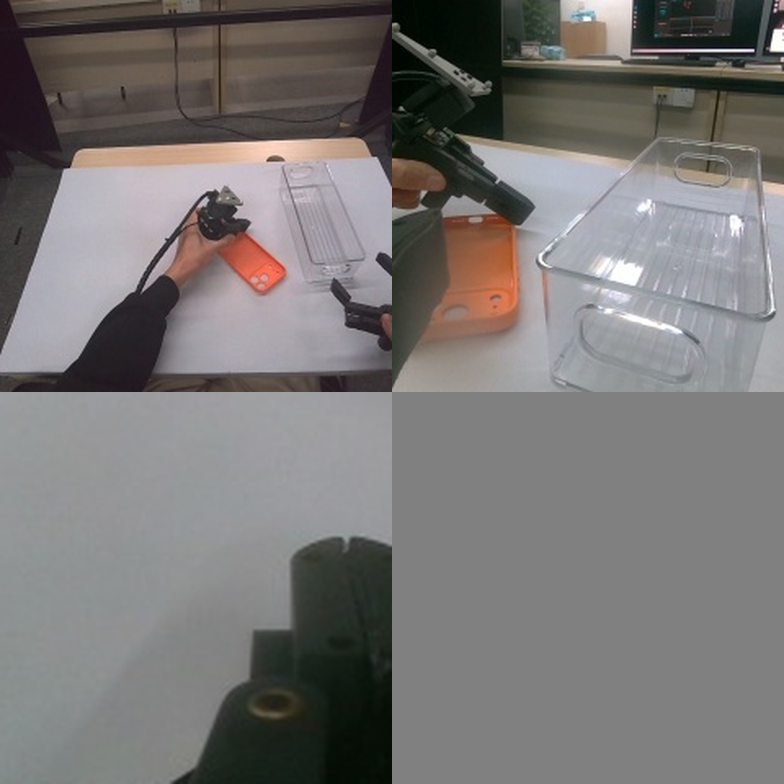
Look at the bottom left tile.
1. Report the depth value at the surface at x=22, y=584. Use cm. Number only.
13.1
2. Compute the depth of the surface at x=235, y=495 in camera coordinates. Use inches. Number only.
5.4
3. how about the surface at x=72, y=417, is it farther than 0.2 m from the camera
no
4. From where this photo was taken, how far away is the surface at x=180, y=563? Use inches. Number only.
5.2
